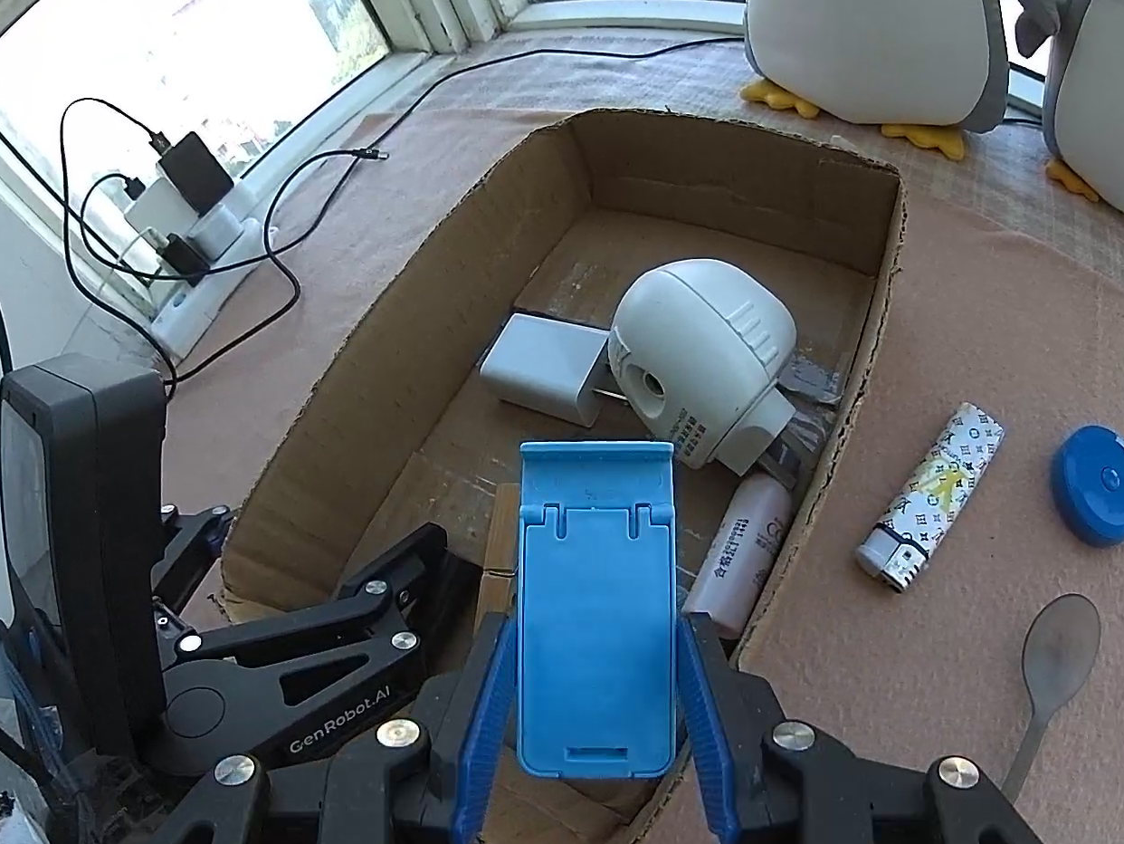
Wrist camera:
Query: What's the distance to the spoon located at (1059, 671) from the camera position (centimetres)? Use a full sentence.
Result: The z-distance from the camera to the spoon located at (1059, 671) is 13.9 cm.
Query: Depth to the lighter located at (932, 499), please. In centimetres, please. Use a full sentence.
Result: The distance between the lens and the lighter located at (932, 499) is 17.2 cm.
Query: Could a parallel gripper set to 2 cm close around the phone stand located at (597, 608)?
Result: Nope
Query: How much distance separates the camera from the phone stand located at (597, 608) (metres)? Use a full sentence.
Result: The z-distance from the camera to the phone stand located at (597, 608) is 0.122 m.
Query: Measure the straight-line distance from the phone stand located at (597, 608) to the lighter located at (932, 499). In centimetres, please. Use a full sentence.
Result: Between the phone stand located at (597, 608) and the lighter located at (932, 499), the distance is 13.0 cm.
